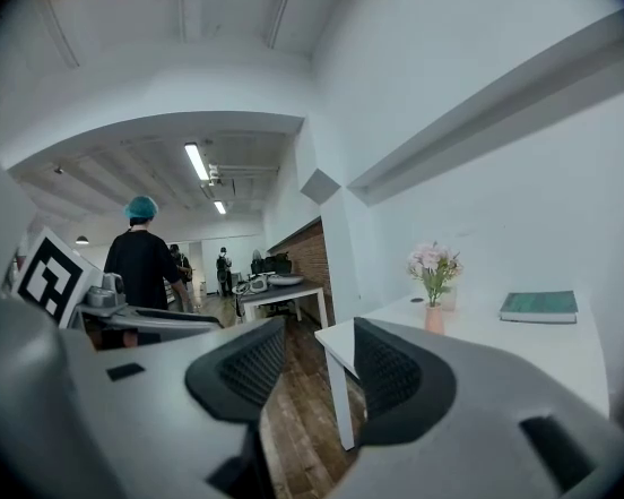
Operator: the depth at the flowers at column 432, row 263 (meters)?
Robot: The camera is 0.37 meters from the flowers at column 432, row 263.
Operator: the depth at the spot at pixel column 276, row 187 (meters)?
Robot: The camera is 3.39 meters from the spot at pixel column 276, row 187.
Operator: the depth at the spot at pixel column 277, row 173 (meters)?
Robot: The camera is 3.20 meters from the spot at pixel column 277, row 173.
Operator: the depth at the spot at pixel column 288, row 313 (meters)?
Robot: The camera is 2.92 meters from the spot at pixel column 288, row 313.
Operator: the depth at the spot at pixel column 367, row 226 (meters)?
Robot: The camera is 1.10 meters from the spot at pixel column 367, row 226.
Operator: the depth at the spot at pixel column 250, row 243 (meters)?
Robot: The camera is 5.37 meters from the spot at pixel column 250, row 243.
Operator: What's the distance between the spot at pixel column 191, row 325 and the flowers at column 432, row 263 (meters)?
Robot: Close to 0.48 meters.
